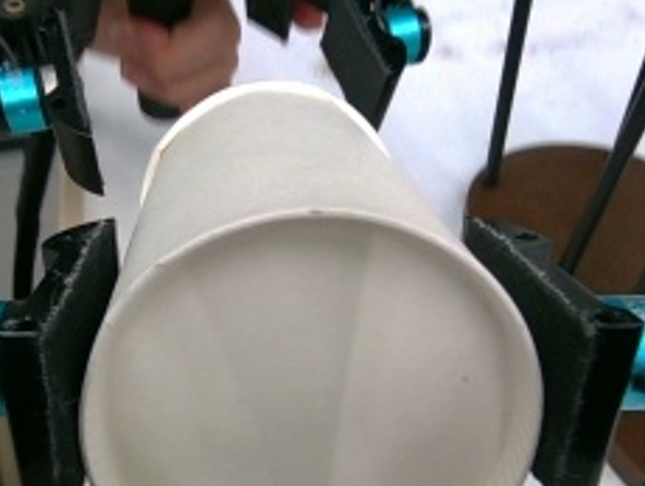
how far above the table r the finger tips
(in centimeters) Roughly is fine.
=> The tips are 12 centimetres up.
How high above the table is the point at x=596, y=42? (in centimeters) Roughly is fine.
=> Its height is 0 centimetres.
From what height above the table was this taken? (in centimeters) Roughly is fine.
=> The camera is at 21 centimetres.
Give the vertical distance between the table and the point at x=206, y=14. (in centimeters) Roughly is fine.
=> Its height is 10 centimetres.
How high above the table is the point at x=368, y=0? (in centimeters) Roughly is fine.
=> It's 13 centimetres up.
